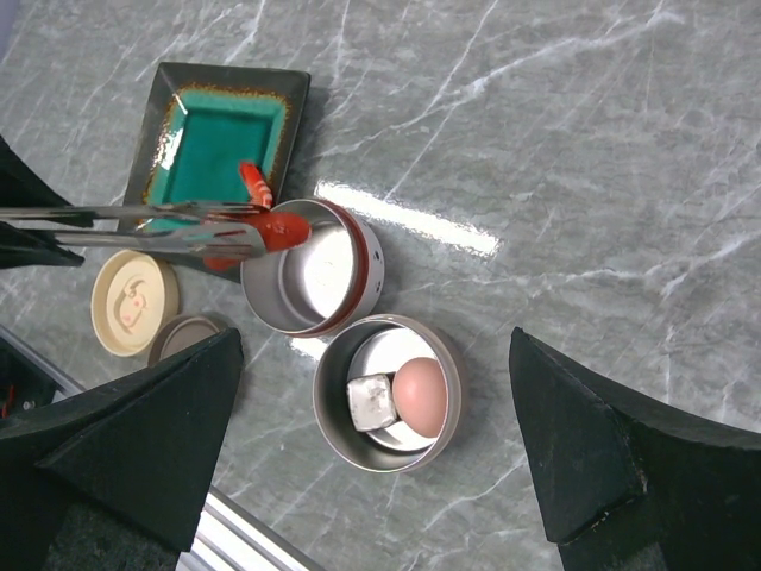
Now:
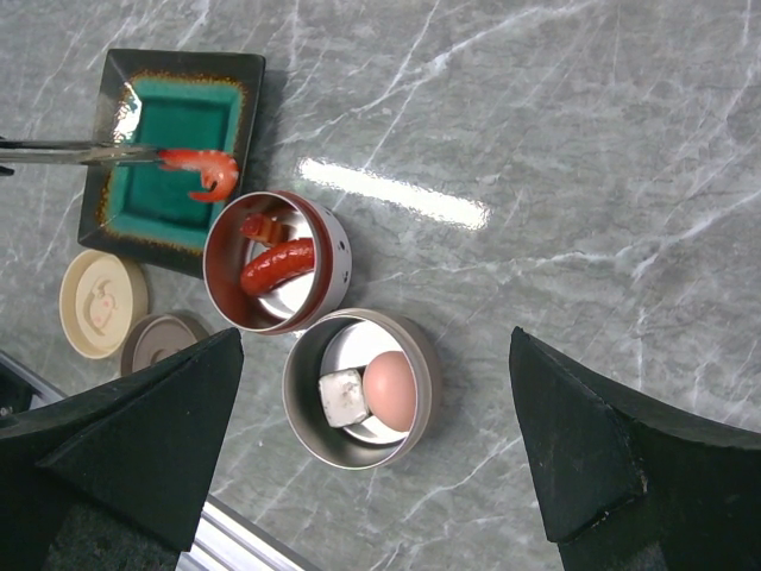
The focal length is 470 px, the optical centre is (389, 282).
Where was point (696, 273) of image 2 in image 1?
[724, 293]
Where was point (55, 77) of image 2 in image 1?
[104, 87]
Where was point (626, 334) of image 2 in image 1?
[654, 351]
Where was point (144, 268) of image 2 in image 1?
[176, 270]
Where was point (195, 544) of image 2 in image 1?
[205, 547]
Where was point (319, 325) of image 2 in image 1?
[351, 329]
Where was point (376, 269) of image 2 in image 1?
[407, 279]
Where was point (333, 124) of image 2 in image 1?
[372, 139]
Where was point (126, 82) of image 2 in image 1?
[174, 93]
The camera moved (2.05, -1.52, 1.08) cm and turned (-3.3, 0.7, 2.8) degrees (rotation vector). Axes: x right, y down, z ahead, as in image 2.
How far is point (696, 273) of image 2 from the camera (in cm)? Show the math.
In image 1: (724, 293)
Lens distortion: small
With the camera's turn undone = (724, 293) rotated by (3.3, -0.7, -2.8) degrees = (715, 250)
Shift in y = 250 - 273 = -23 px
Pixels from centre = 250 - 282 = -32 px
Depth = (focal length * move down - pixels from centre * move ahead) / shift = (470 * (-1.52) - (-32) * 1.08) / (-23) = (-714.4 - (-34.56)) / (-23) = -679.84 / (-23) = 29.6 cm
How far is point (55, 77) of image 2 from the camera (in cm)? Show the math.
In image 1: (104, 87)
Lens distortion: small
With the camera's turn undone = (104, 87) rotated by (3.3, -0.7, -2.8) degrees = (78, 68)
Shift in x = 78 - 55 = 23 px
Pixels from centre = 78 - 389 = -311 px
Depth = (focal length * move right - pixels from centre * move ahead) / shift = (470 * 2.05 - (-311) * 1.08) / 23 = (963.5 - (-335.88)) / 23 = 1299.38 / 23 = 56.5 cm
